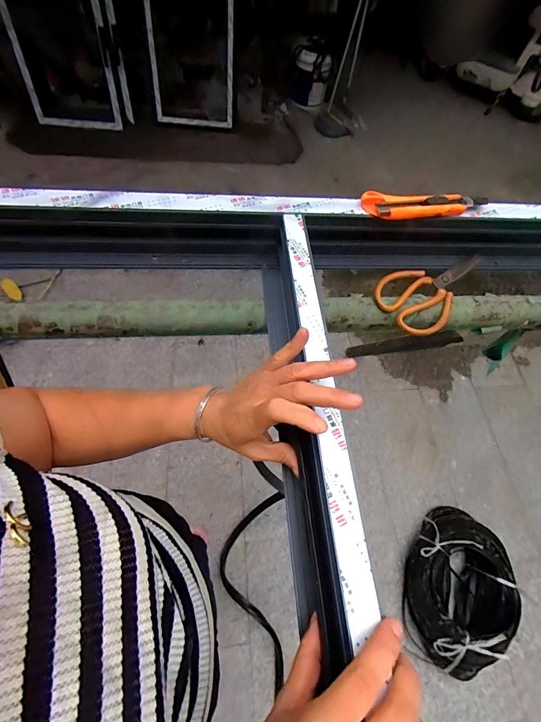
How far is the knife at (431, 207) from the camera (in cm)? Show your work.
Opposite edges: (360, 199), (486, 204)
Actual size across the view: about 16.8 cm
Size in pixels = sqrt((486 - 360)^2 + (204 - 199)^2) = 126 px
Focal length: about 340 px
Depth = focal length * actual size / size in pixels = 340 * 16.8 / 126 = 45.3 cm
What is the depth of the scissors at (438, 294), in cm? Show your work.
Opposite edges: (374, 287), (473, 268)
Actual size across the view: about 14.3 cm
Size in pixels = sqrt((473 - 374)^2 + (287 - 268)^2) = 101 px
Depth = focal length * actual size / size in pixels = 340 * 14.3 / 101 = 48.1 cm
